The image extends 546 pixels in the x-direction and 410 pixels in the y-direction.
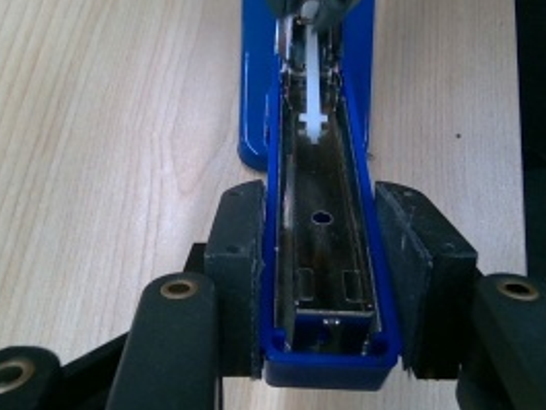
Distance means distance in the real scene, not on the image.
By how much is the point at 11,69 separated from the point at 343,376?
0.619 feet

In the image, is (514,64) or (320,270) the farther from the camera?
(514,64)

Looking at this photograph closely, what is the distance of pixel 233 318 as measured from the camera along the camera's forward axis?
75 mm

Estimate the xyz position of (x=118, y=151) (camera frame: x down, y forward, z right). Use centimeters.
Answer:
(-2.1, 17.6, -6.1)

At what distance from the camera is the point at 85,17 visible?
0.652 ft

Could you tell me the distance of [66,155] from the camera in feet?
0.58

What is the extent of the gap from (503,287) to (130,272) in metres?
0.13

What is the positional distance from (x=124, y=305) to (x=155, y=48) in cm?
10.9

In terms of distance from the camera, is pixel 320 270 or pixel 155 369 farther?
pixel 320 270

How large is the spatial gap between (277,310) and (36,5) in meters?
0.20

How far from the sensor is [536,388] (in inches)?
2.07

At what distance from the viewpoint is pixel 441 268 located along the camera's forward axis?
0.07m

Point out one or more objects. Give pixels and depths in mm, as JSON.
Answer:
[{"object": "blue stapler", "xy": [322, 221], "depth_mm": 91}]

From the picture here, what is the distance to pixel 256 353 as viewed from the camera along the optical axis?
0.252 ft

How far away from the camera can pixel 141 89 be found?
0.18 m

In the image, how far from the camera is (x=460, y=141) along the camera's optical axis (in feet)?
0.58

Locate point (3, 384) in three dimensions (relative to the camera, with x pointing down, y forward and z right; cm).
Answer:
(2.3, 5.6, -3.4)
